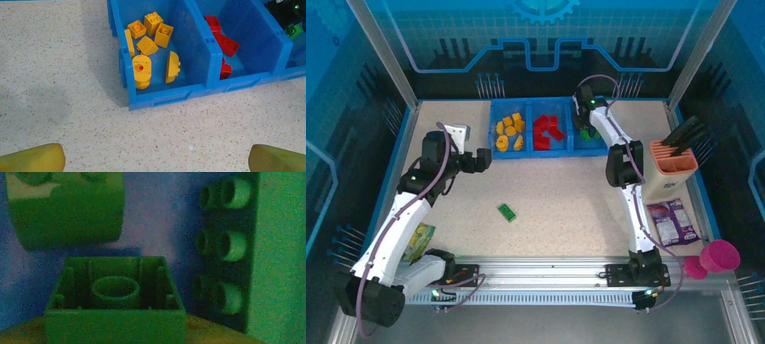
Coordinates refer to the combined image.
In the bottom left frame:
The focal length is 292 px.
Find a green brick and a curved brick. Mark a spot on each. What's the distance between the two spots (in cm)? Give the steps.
Green brick: at (114, 333), depth ~ 6.3 cm
Curved brick: at (65, 191), depth ~ 7.8 cm
Gap across the image ~ 3.5 cm
Depth gap = 7.8 - 6.3 = 1.5 cm
Total distance = sqrt(gap across the image**2 + depth gap**2) = sqrt(3.5**2 + 1.5**2) = 3.8 cm
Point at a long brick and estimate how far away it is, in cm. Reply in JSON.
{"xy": [259, 254], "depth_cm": 8.2}
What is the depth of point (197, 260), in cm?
11.3
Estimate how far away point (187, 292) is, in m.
0.11
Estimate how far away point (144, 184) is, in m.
0.11
